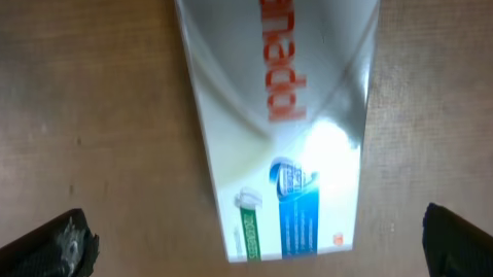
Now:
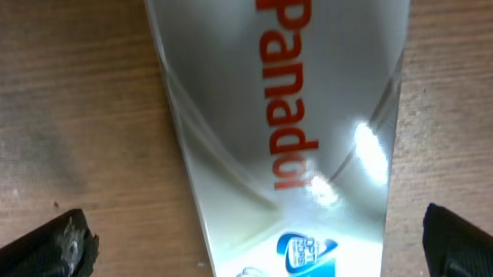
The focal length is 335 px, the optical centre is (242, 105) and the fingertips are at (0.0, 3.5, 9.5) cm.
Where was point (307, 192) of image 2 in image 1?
[296, 124]
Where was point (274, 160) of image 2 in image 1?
[269, 95]
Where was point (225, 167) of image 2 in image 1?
[228, 98]
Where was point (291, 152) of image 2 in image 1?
[283, 89]
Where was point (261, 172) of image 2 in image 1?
[258, 105]
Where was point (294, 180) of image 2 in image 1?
[285, 114]
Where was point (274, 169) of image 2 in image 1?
[268, 103]
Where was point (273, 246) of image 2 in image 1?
[266, 173]
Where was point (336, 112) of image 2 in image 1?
[321, 55]
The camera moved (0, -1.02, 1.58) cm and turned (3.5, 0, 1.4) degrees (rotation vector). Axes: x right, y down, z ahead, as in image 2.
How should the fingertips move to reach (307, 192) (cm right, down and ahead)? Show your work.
In image 1: (296, 124)
Lens distortion: small
Without the rotation = (296, 124) rotated by (-3.5, 0, -1.4) degrees = (297, 143)
Parallax in y = 143 - 192 = -49 px
Pixels from centre = 143 - 105 = 38 px
Depth = (focal length × move down - pixels from centre × move ahead) / parallax = (335 × (-1.02) - 38 × 1.58) / (-49) = (-341.7 - 60.04) / (-49) = -401.74 / (-49) = 8.2 cm
Right of the camera = (x - centre x) × depth / focal length = (307 - 242) × 8.2 / 335 = 1.6 cm
Down from the camera = (y - centre y) × depth / focal length = (192 - 105) × 8.2 / 335 = 2.1 cm
From the fingertips = (right, down, depth) - fingertips = (1.6, 2.1, 8.2) - (0.0, 3.5, 9.5) = (1.6, -1.4, -1.3) cm
Between the fingers? maybe
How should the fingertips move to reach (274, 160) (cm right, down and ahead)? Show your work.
In image 1: (269, 95)
Lens distortion: small
Without the rotation = (269, 95) rotated by (-3.5, 0, -1.4) degrees = (269, 115)
Parallax in y = 115 - 160 = -45 px
Pixels from centre = 115 - 105 = 10 px
Depth = (focal length × move down - pixels from centre × move ahead) / parallax = (335 × (-1.02) - 10 × 1.58) / (-45) = (-341.7 - 15.8) / (-45) = -357.5 / (-45) = 7.9 cm
Right of the camera = (x - centre x) × depth / focal length = (274 - 242) × 7.9 / 335 = 0.8 cm
Down from the camera = (y - centre y) × depth / focal length = (160 - 105) × 7.9 / 335 = 1.3 cm
From the fingertips = (right, down, depth) - fingertips = (0.8, 1.3, 7.9) - (0.0, 3.5, 9.5) = (0.8, -2.2, -1.6) cm
Between the fingers? no
